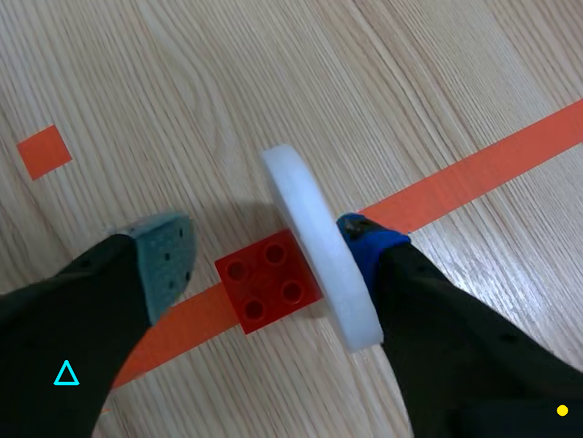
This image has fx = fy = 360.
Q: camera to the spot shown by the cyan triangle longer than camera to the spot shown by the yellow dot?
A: yep
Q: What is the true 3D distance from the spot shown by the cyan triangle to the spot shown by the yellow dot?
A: 101 mm
